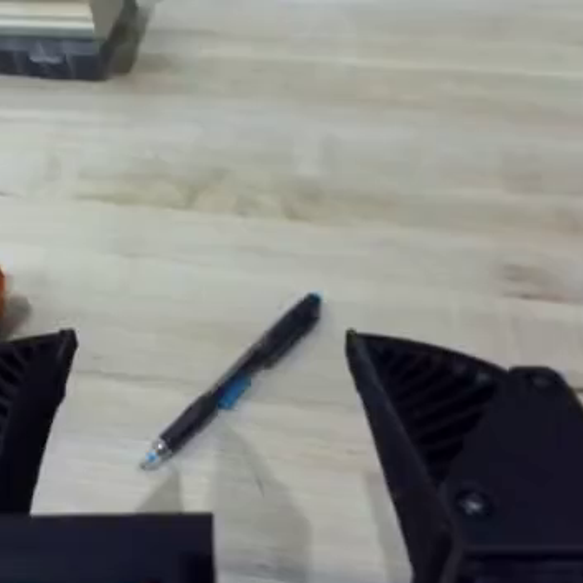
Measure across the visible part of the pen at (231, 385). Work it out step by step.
True size ≈ 14.0 cm
Endpoints: (145, 468), (319, 302)
Size in the image = √((319 - 145)² + (468 - 302)²) = 240 px
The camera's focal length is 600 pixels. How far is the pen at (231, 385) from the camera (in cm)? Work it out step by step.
Depth = focal length × true size / size in the image = 600 × 14.0 / 240 = 35.0 cm
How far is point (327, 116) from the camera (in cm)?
47.6
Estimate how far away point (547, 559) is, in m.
0.099
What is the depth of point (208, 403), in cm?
33.1
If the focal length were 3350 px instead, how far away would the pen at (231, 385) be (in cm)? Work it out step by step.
Depth = focal length × true size / size in the image = 3350 × 14.0 / 240 = 195.4 cm
